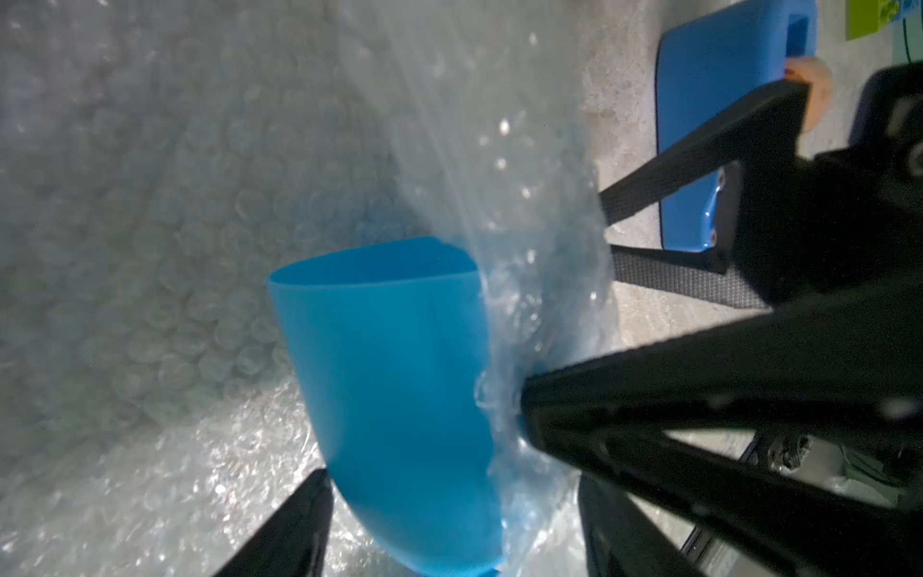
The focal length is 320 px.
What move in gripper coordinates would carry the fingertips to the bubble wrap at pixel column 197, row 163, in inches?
The gripper should go 3.1in left, 3.0in up and 1.7in forward.

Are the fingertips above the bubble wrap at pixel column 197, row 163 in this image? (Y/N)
N.

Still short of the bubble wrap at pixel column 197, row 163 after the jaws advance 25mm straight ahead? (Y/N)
Y

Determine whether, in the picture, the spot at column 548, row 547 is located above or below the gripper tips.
In the picture, the spot at column 548, row 547 is below the gripper tips.

